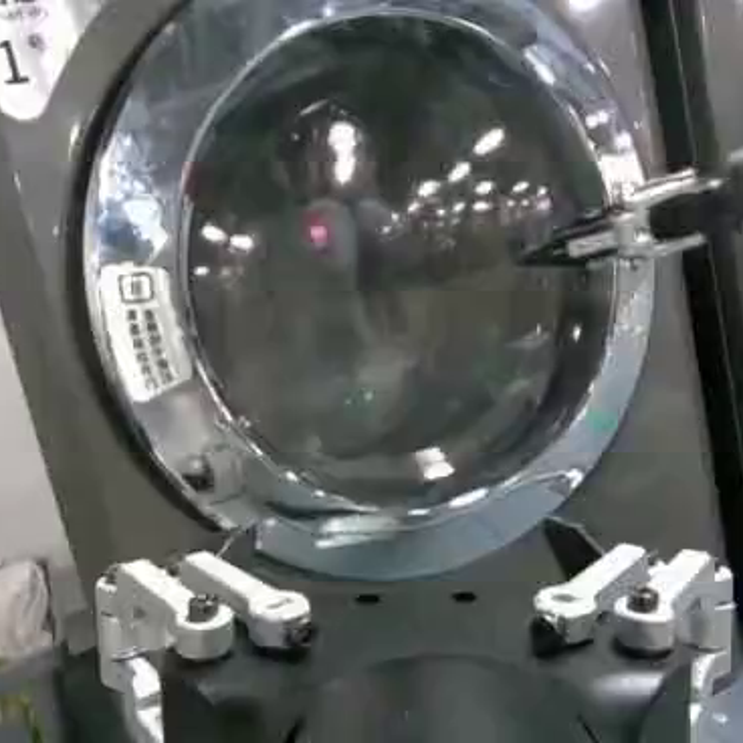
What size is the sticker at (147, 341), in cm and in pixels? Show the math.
True size ≈ 10.3 cm
Edges: (129, 266), (160, 393)
Size in the image = √((160 - 129)² + (393 - 266)²) = 131 px
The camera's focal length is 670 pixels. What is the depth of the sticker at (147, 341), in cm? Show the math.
Distance = focal length × true size / size in the image = 670 × 10.3 / 131 = 52.7 cm
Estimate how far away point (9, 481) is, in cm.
125.9
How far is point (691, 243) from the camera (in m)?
0.409
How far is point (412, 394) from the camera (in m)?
0.661
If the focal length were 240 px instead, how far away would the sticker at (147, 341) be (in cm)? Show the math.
Distance = focal length × true size / size in the image = 240 × 10.3 / 131 = 18.9 cm
